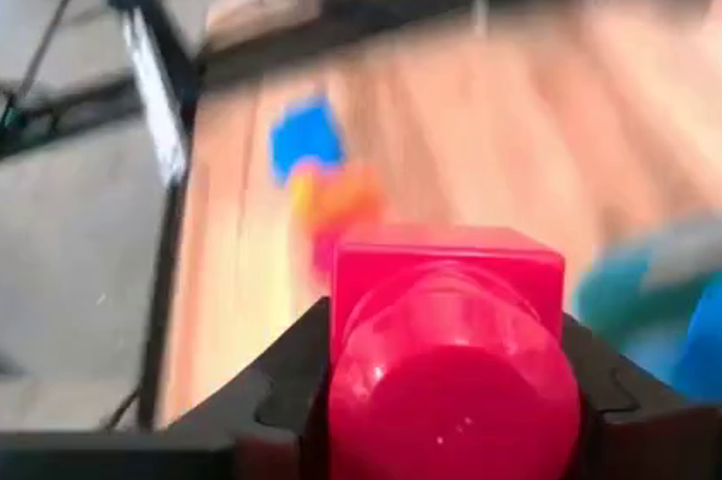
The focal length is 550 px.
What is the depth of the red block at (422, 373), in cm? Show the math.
Physical span ≈ 2.7 cm
Opposite edges: (330, 379), (569, 364)
Apparent span = √((569 - 330)² + (379 - 364)²) = 239 px
Depth = focal length × physical span / apparent span = 550 × 2.7 / 239 = 6.2 cm
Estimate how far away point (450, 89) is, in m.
0.492
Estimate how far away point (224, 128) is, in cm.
55.7
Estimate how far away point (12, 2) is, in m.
3.158
